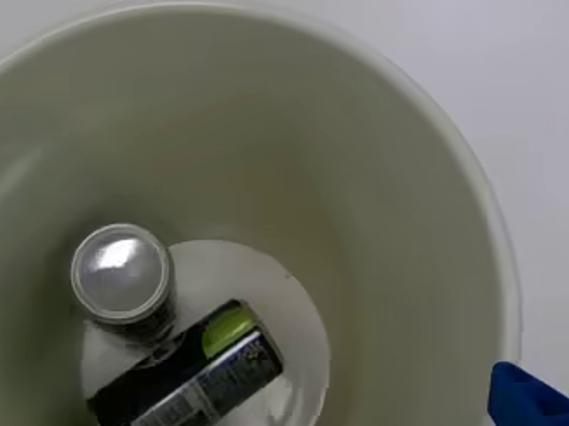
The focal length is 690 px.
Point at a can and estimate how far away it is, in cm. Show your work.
Position in the image: (223, 360)
Opposite edges: (160, 350), (210, 423)
Size in pixels = √((210 − 160)² + (423 − 350)²) = 88 px
Physical size ≈ 4.9 cm
Depth = focal length × physical size / size in pixels = 690 × 4.9 / 88 = 38.4 cm
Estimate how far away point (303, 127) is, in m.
0.289
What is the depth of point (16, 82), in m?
0.242
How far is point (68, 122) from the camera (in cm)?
27.3
